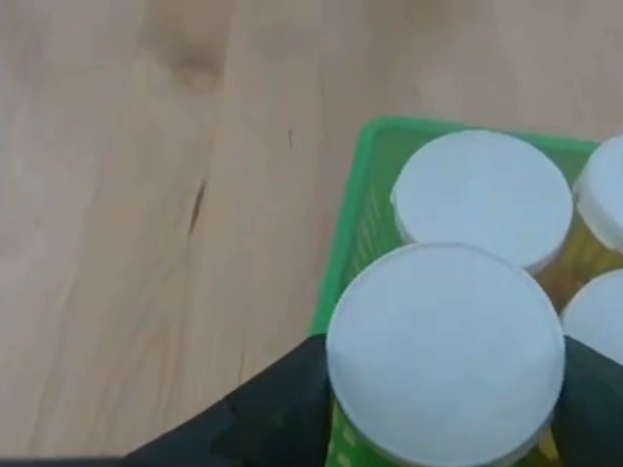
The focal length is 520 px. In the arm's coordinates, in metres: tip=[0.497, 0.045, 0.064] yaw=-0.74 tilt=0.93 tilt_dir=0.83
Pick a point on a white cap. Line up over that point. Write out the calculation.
White cap: at (444, 335)
Going straight down, the gripper lands at: (434, 372)
Offset right in the image ≈ 0.000 m
Offset up in the image ≈ 0.000 m
Image right, in the arm's axes = (cos(yaw), sin(yaw)) = (cos(-0.74), sin(-0.74)) = (0.738, -0.674)
Image up, in the arm's axes = (-sin(yaw), cos(yaw)) = (0.674, 0.738)
Move = offset right × image right + offset up × image up = 0.000 × (0.738, -0.674) + 0.000 × (0.674, 0.738) = (0.000, 0.000) m
Target = tip + move = (0.497, 0.045) + (0.000, 0.000) = (0.497, 0.045) m
Length of the move = √(0.000² + 0.000²) = 0.000 m
Lined up before the move (within 0.02 m)? 0.000 < 0.02, so yes
